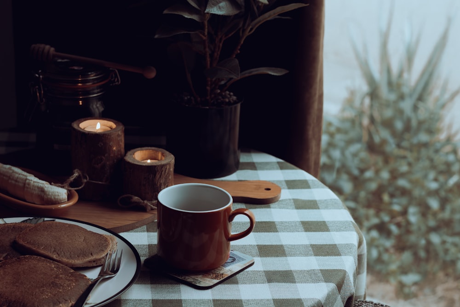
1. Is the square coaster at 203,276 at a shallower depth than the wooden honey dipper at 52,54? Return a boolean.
True
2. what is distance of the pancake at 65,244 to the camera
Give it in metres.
Roughly 0.894 m from the viewpoint.
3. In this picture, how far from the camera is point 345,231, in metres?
The depth is 1.013 m.
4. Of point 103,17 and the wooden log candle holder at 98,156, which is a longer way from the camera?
Point 103,17, it's more distant.
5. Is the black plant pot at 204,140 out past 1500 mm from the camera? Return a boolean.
False
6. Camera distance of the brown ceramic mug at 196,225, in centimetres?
The brown ceramic mug at 196,225 sits about 88.3 cm away.
